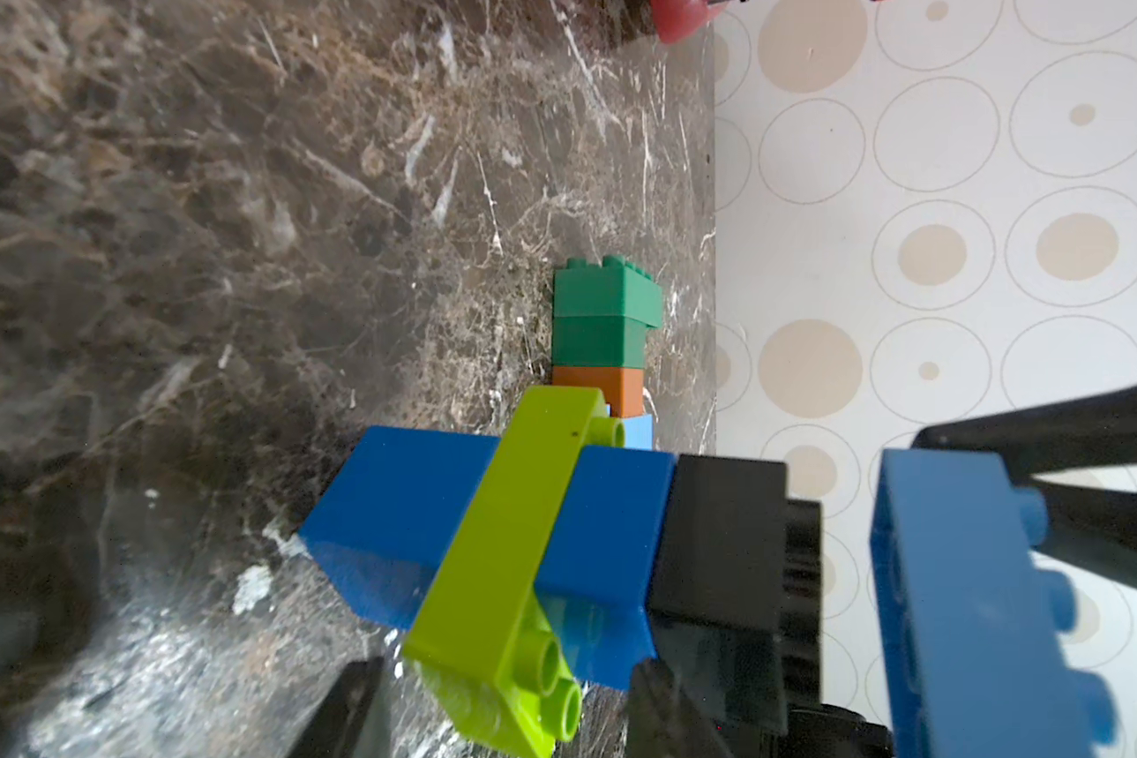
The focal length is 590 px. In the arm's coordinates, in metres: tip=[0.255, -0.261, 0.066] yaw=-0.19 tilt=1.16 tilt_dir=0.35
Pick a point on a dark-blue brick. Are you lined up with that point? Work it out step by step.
Dark-blue brick: at (400, 523)
Where the gripper would land if lowered vertically: (501, 689)
Error right in the image ≈ 0.016 m (measured in the arm's xy plane; from this camera angle, the point appears left of the landing spot)
Error up in the image ≈ 0.018 m
Image right, in the arm's axes = (cos(yaw), sin(yaw)) = (cos(-0.19), sin(-0.19)) = (0.982, -0.189)
Image up, in the arm's axes = (-sin(yaw), cos(yaw)) = (0.189, 0.982)
Move = error right · image right + error up · image up = 0.016 · (0.982, -0.189) + 0.018 · (0.189, 0.982) = (0.019, 0.015) m
Goal = tip + move = (0.255, -0.261) + (0.019, 0.015) = (0.274, -0.246) m
Distance to move = √(0.019² + 0.015²) = 0.024 m
Lined up (within 0.02 m)? 0.024 ≥ 0.02, so no
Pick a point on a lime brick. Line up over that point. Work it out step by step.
Lime brick: at (510, 551)
Where the gripper would land if lowered vertically: (501, 689)
Error right in the image ≈ 0.012 m
Error up in the image ≈ 0.018 m
Image right, in the arm's axes = (cos(yaw), sin(yaw)) = (cos(-0.19), sin(-0.19)) = (0.982, -0.189)
Image up, in the arm's axes = (-sin(yaw), cos(yaw)) = (0.189, 0.982)
Move = error right · image right + error up · image up = 0.012 · (0.982, -0.189) + 0.018 · (0.189, 0.982) = (0.015, 0.015) m
Goal = tip + move = (0.255, -0.261) + (0.015, 0.015) = (0.270, -0.246) m
Distance to move = √(0.015² + 0.015²) = 0.021 m
Already lined up (within 0.02 m)? 0.021 ≥ 0.02, so no
